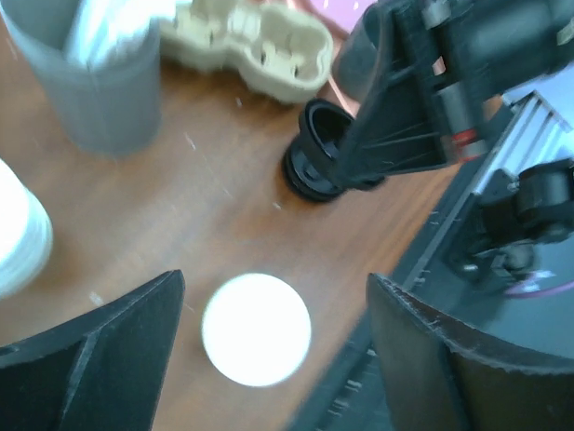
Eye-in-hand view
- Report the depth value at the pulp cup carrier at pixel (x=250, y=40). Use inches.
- 15.9 inches
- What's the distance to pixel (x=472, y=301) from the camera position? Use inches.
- 18.9 inches
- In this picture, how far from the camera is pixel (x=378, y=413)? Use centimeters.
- 40.1 centimeters
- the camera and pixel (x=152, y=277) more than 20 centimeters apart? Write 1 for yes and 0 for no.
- 1
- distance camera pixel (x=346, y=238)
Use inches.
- 17.8 inches
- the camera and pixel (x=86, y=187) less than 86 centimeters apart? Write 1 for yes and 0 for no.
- 1
